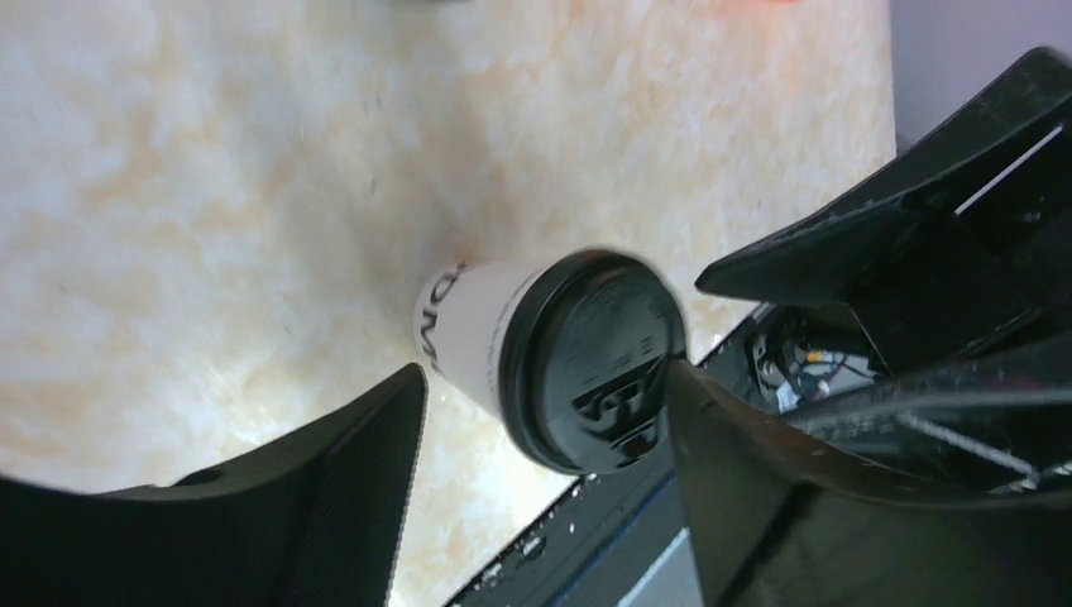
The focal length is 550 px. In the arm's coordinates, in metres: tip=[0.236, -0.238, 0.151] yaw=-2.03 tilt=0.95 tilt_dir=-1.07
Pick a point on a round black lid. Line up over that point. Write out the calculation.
Round black lid: pixel (593, 342)
Going straight down, the gripper lands at: (357, 310)
Error right in the picture ≈ 0.041 m
Error up in the picture ≈ -0.001 m
Picture right, in the arm's axes = (cos(yaw), sin(yaw)) = (cos(-2.03), sin(-2.03)) = (-0.443, -0.896)
Picture up, in the arm's axes = (-sin(yaw), cos(yaw)) = (0.896, -0.443)
Move = error right × picture right + error up × picture up = 0.041 × (-0.443, -0.896) + (-0.001) × (0.896, -0.443) = (-0.019, -0.036) m
Target = tip + move = (0.236, -0.238) + (-0.019, -0.036) = (0.217, -0.274) m
Length of the move = √((-0.019)² + (-0.036)²) = 0.041 m
Already lined up (within 0.02 m)? 0.041 ≥ 0.02, so no
